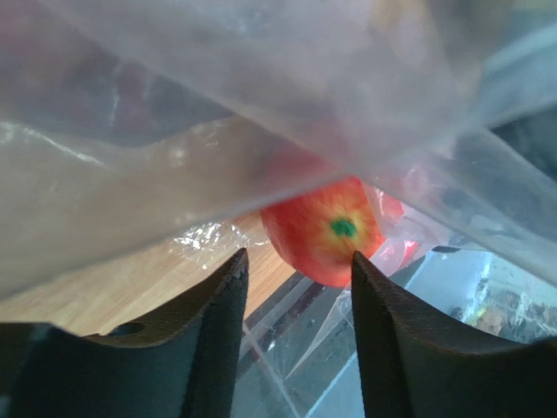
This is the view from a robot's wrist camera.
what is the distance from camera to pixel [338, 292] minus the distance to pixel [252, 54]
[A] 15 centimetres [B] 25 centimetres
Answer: A
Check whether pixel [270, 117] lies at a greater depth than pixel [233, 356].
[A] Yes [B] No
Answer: A
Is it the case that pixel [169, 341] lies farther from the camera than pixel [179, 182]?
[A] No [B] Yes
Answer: A
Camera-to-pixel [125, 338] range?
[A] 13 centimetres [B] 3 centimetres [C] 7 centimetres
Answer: C
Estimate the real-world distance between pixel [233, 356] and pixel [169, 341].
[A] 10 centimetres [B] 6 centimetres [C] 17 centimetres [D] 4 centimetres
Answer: B
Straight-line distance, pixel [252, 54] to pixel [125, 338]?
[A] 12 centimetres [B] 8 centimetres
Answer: A
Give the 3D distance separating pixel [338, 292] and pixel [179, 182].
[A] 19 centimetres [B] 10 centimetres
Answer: A
